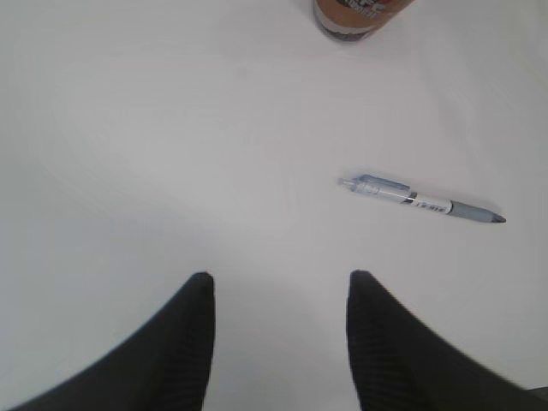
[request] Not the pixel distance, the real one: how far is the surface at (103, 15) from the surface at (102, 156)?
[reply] 0.091 m
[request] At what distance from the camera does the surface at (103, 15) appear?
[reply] 0.274 m
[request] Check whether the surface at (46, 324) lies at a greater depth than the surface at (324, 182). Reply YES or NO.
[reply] NO
